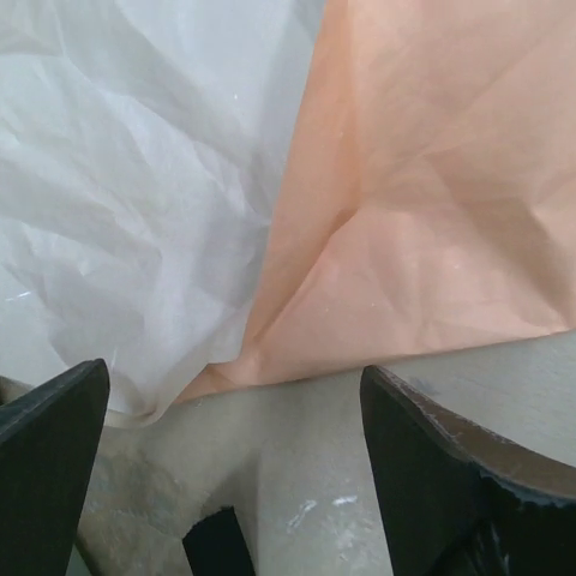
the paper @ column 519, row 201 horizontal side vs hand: Right
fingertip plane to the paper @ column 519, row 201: 6.5 cm
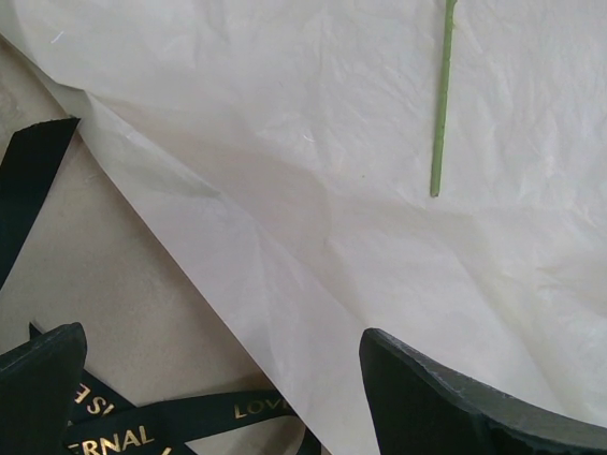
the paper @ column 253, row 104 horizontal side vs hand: Right
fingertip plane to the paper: 17.3 cm
